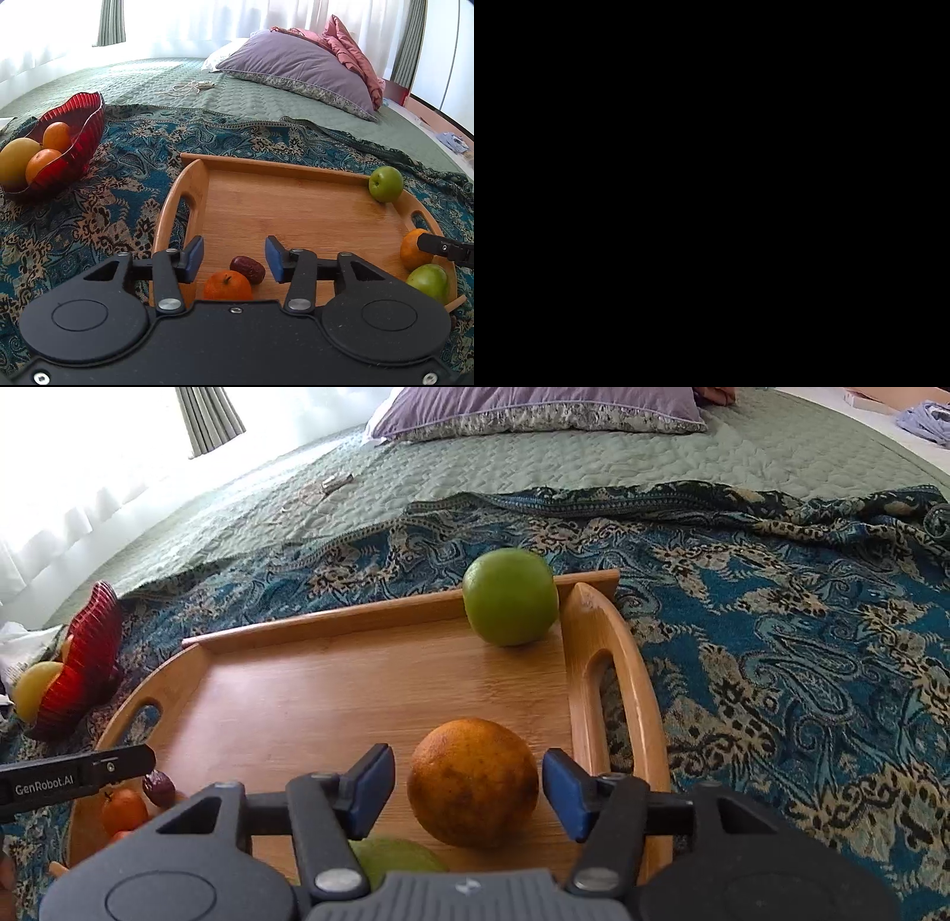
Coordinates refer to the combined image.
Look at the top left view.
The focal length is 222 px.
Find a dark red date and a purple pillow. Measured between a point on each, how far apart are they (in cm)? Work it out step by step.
Dark red date: at (247, 265), depth ~ 17.2 cm
Purple pillow: at (296, 68), depth ~ 74.5 cm
Difference in the image plane ~ 56.8 cm
Depth difference = 74.5 - 17.2 = 57.3 cm
Total distance = sqrt(difference in the image plane**2 + depth difference**2) = sqrt(56.8**2 + 57.3**2) = 80.7 cm
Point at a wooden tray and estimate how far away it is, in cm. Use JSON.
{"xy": [296, 213], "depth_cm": 25.4}
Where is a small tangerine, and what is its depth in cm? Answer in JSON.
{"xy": [227, 286], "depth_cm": 14.7}
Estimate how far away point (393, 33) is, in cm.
102.8
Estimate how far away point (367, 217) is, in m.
0.262
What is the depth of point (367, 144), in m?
0.429
